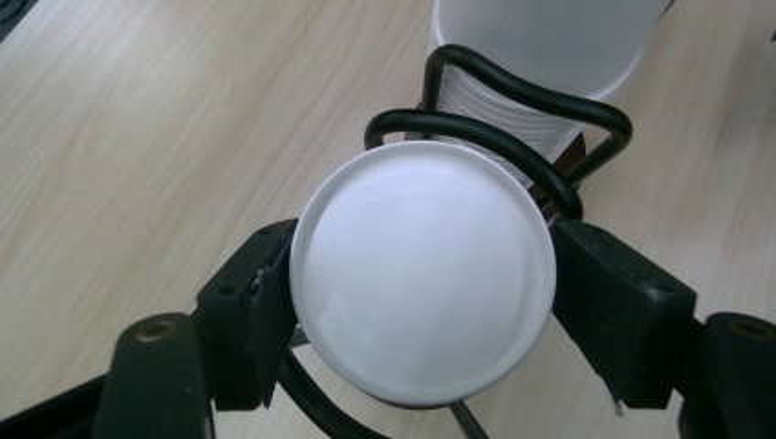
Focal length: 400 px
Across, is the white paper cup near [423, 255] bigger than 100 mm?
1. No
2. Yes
1.

